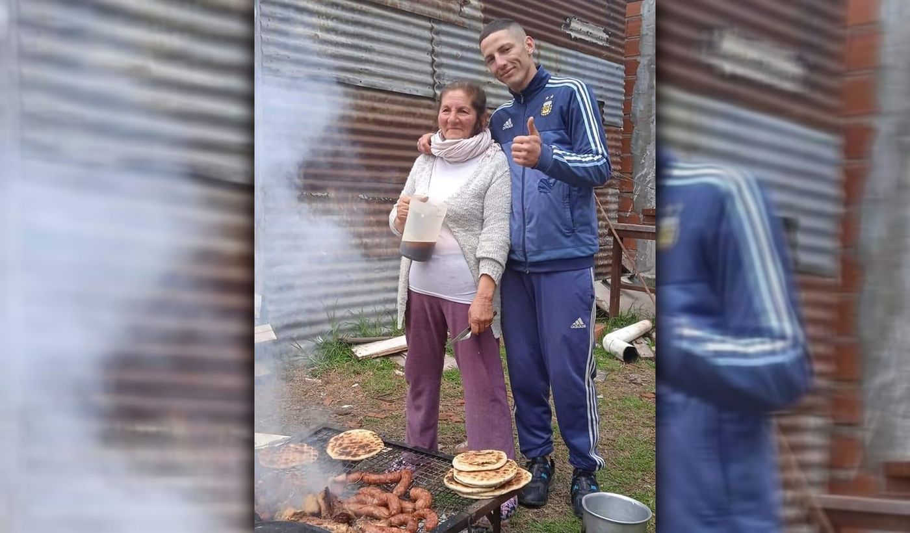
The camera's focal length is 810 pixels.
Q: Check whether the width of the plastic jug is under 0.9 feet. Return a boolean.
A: true
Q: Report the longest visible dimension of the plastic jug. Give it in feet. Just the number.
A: 0.7
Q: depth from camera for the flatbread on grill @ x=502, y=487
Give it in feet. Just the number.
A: 8.1
